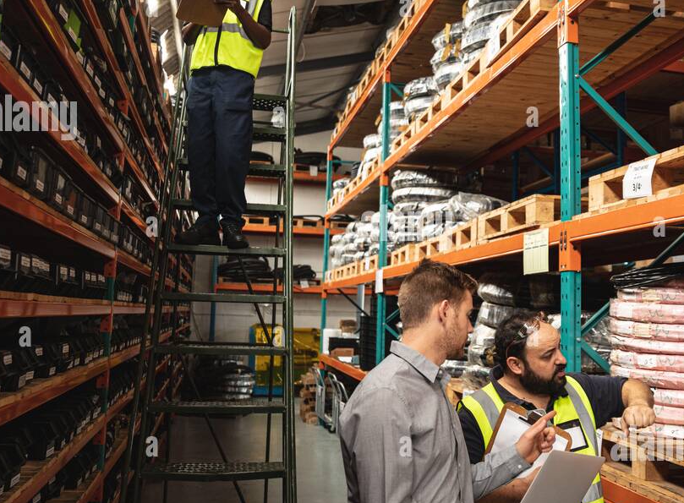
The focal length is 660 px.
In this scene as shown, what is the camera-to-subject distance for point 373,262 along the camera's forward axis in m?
8.19

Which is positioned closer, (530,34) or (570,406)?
(570,406)

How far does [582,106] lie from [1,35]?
427 centimetres

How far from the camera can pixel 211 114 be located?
480cm

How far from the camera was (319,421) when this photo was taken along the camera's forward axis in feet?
36.0

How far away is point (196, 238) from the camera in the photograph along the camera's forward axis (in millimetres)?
4644

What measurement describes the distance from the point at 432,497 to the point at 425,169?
560 cm

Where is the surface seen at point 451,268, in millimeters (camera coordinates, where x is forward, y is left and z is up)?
(2485, -423, -65)

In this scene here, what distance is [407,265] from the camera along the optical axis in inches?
257

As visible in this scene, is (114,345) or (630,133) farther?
(114,345)

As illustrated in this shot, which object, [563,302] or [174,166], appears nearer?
[563,302]

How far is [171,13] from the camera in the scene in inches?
393

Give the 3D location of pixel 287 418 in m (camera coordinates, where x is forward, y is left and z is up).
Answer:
(3.73, 0.30, -0.94)

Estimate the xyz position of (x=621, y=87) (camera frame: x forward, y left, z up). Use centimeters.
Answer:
(473, -208, 122)

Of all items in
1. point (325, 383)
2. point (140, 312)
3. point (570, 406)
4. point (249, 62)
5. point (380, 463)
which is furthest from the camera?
point (325, 383)

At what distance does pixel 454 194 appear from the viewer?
6695 mm

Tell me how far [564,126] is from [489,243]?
3.98 feet

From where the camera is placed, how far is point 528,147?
673 centimetres

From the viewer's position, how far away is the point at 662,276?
10.1ft

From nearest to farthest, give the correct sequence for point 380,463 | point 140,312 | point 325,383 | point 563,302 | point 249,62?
point 380,463 → point 563,302 → point 249,62 → point 140,312 → point 325,383

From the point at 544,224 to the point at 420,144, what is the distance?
2.64 meters

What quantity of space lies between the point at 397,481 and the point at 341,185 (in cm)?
958

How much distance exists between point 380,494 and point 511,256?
11.4 ft
